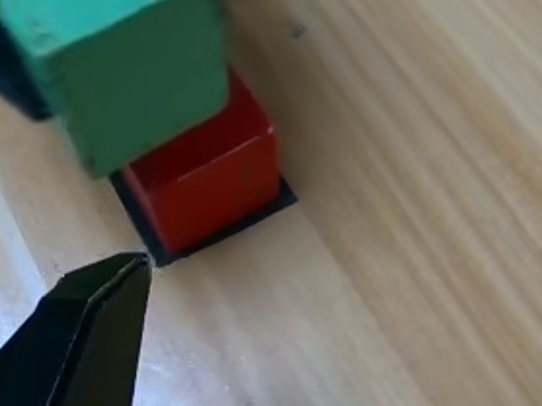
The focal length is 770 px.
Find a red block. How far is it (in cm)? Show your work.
Location: (207, 180)
Endpoints: (139, 203), (270, 125)
Size in the image = √((270 − 139)² + (203 − 125)²) = 152 px
Physical size ≈ 4.1 cm
Distance from the camera = focal length × physical size ÷ size in the image = 770 × 4.1 ÷ 152 = 20.8 cm
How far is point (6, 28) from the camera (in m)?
0.150
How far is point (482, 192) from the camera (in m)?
0.247
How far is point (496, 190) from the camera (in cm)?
24.8
